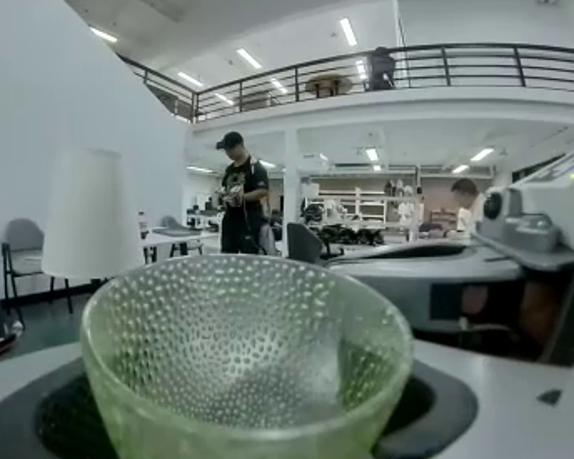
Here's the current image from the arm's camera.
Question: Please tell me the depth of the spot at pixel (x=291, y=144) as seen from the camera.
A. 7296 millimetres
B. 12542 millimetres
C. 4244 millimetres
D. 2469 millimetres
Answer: C.

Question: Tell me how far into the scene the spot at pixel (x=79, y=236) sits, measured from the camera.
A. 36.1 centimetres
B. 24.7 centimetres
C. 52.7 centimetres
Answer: B.

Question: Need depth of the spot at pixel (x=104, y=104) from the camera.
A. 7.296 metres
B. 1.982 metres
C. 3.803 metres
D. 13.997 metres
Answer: B.

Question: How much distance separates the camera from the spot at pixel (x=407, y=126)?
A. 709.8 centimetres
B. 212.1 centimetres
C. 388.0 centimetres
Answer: C.

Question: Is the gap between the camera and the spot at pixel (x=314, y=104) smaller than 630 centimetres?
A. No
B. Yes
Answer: B.

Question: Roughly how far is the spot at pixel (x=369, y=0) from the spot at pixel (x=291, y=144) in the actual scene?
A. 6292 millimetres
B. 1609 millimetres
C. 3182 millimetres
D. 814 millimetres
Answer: C.

